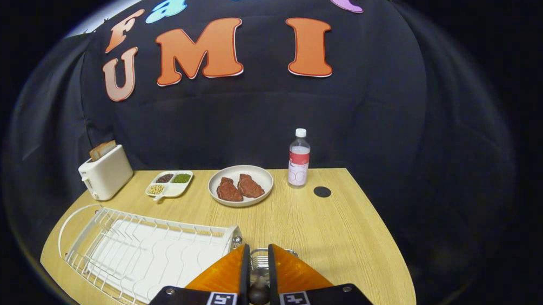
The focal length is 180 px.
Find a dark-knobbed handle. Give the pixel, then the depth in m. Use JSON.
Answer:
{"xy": [259, 294], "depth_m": 0.068}

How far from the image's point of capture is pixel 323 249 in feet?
0.974

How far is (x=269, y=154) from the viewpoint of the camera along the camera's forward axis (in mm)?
654

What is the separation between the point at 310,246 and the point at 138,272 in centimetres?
37.0

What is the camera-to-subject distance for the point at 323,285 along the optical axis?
0.224 feet

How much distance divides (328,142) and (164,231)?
1.976ft

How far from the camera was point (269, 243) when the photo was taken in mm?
319

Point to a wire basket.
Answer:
(260, 258)

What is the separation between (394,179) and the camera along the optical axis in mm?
658

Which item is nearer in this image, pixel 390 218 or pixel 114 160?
pixel 114 160

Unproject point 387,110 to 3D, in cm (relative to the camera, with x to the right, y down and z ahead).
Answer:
(44.0, -19.6, 55.2)

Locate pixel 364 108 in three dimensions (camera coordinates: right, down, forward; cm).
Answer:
(33.5, -19.0, 56.0)

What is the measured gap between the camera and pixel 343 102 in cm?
55.9

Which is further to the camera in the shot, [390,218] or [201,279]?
[390,218]

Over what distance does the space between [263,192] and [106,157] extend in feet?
1.842

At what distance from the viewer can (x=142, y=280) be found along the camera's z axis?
17.4cm

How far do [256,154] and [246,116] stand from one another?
0.166 m

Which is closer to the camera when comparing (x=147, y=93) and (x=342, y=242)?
(x=342, y=242)

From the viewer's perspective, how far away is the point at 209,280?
0.234 ft
